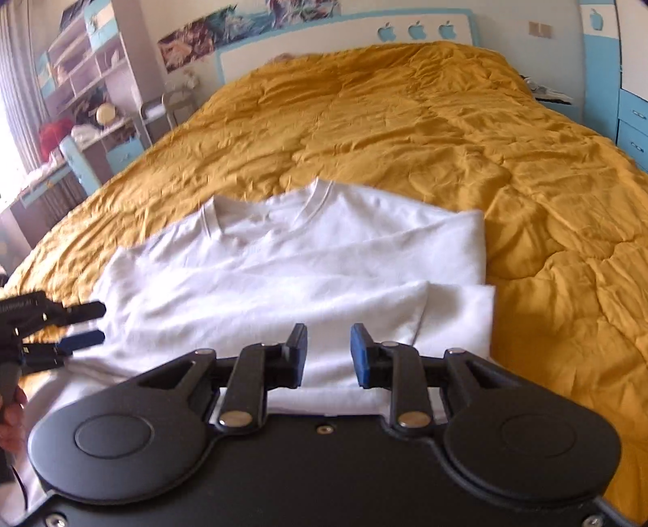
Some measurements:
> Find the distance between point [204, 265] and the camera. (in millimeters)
348
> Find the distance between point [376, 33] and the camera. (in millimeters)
1304
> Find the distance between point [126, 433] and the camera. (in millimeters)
43
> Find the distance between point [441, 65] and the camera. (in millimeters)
1095
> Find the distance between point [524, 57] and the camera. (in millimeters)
1202
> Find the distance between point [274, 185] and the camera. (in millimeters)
486
